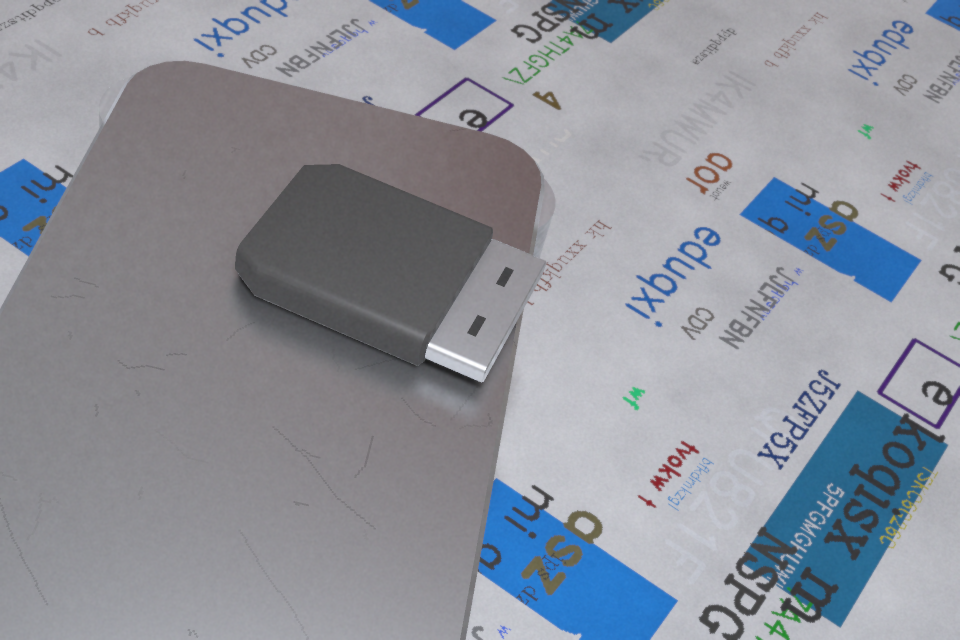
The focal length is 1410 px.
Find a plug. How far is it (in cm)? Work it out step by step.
Position in the image: (388, 269)
Edge pixels: (264, 214), (515, 323)
Size in the image = √((515 − 264)² + (323 − 214)²) = 274 px
True size ≈ 5.3 cm
Depth = focal length × true size / size in the image = 1410 × 5.3 / 274 = 27.3 cm
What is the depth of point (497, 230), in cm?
29.3
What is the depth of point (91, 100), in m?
0.549
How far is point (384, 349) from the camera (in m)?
0.262
